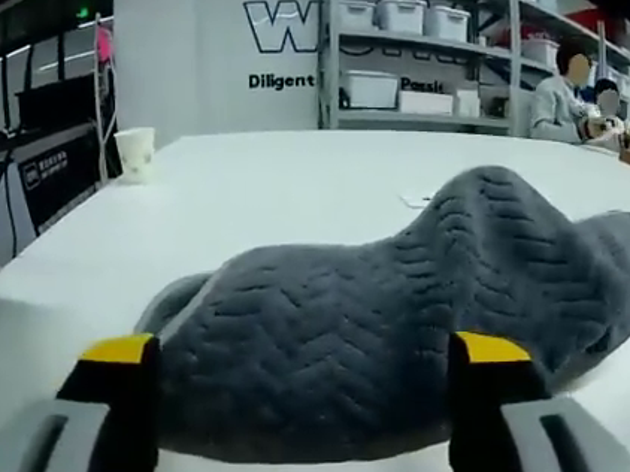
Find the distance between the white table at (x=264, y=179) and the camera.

I'd say 464 millimetres.

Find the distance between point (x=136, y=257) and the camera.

I'd say 259 millimetres.

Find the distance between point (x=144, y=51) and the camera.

I'd say 1830 millimetres.

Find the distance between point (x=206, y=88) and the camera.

I'd say 2205 millimetres.

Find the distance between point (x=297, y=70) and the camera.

I'd say 2292 millimetres.

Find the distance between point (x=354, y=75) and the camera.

I'd say 2007 millimetres.

